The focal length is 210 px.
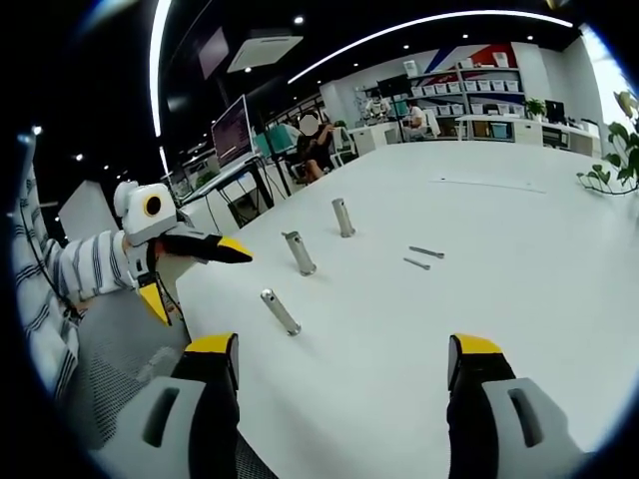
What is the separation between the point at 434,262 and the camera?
243mm

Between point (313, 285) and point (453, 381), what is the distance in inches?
8.53

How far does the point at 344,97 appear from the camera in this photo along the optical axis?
5.045m

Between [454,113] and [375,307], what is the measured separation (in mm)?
5500

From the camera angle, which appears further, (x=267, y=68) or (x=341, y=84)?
(x=341, y=84)

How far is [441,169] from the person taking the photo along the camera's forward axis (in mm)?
517

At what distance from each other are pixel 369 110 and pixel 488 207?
16.330 feet

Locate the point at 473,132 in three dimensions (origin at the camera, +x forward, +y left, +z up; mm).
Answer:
(3541, -3213, 2564)

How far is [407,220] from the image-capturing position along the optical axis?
349mm

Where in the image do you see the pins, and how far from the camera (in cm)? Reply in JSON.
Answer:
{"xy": [281, 312], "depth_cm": 20.5}

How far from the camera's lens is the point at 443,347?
0.151 m

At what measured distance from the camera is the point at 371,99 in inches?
181.68

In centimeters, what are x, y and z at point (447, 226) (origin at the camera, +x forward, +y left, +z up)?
(29.5, -17.8, 2.8)

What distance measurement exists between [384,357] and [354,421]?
0.212 ft

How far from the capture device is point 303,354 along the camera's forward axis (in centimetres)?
19.4

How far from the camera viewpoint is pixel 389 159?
0.764 m

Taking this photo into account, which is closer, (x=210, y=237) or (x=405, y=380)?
(x=405, y=380)

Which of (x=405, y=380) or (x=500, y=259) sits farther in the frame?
(x=500, y=259)
